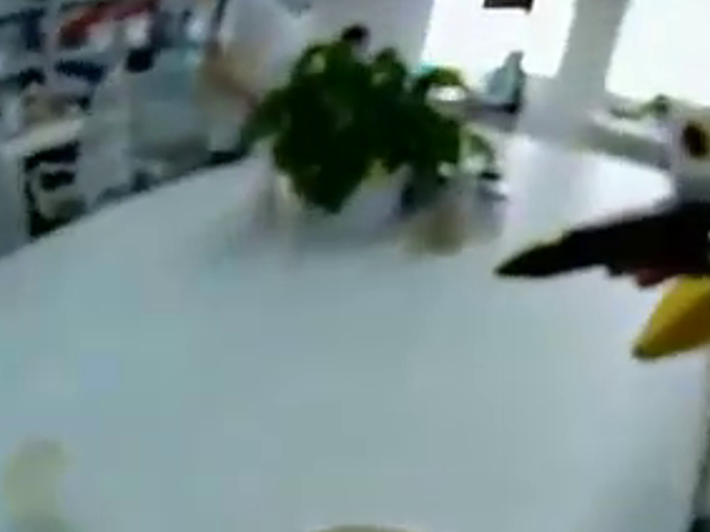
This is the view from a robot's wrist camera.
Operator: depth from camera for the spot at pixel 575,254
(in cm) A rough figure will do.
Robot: 32
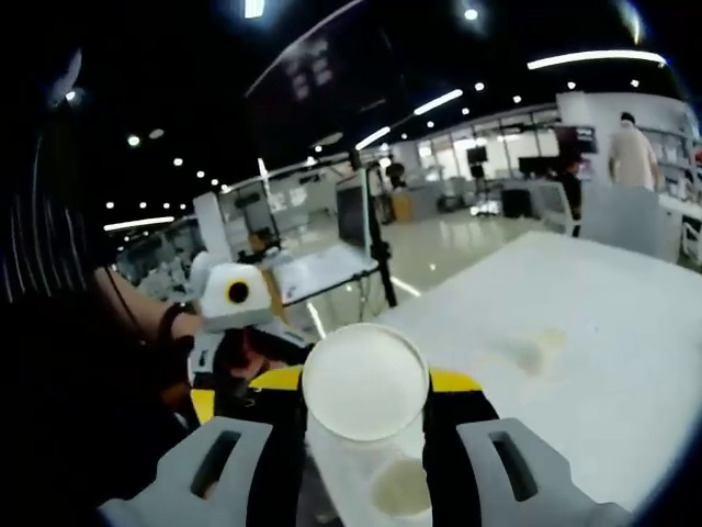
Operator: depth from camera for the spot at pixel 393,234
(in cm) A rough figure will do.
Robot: 490
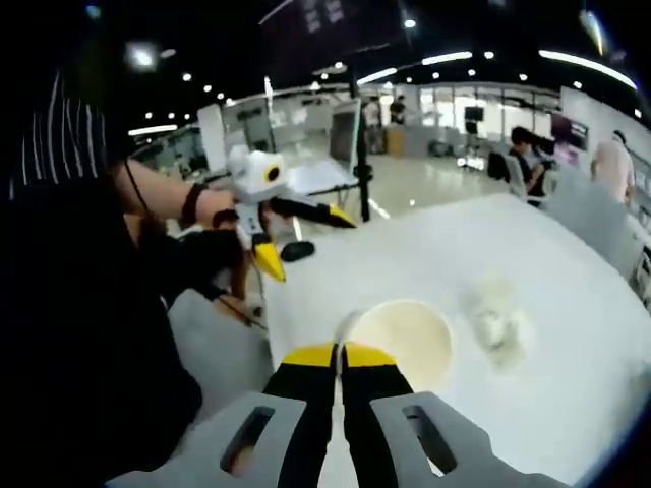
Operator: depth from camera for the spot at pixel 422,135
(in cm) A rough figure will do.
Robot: 451
